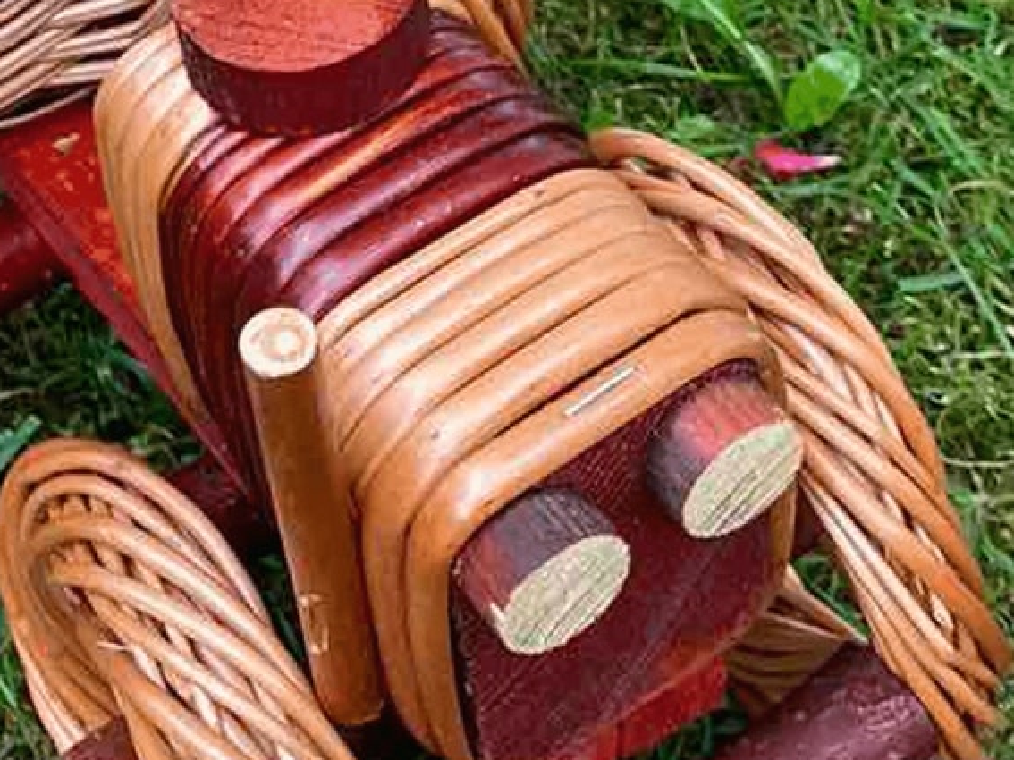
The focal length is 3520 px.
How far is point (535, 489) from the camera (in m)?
0.77
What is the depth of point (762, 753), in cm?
85.6
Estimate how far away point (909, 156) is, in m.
1.11
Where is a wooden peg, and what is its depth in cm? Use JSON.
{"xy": [312, 514], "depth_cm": 77.1}
